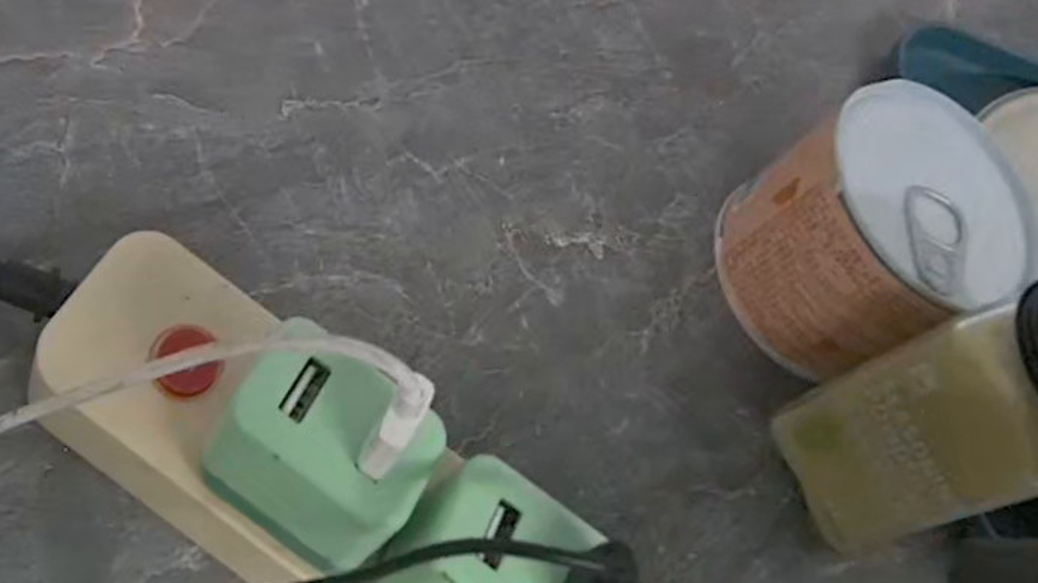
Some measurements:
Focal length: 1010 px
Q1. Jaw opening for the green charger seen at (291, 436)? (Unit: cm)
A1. 3.9 centimetres

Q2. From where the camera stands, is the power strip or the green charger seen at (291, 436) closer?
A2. The green charger

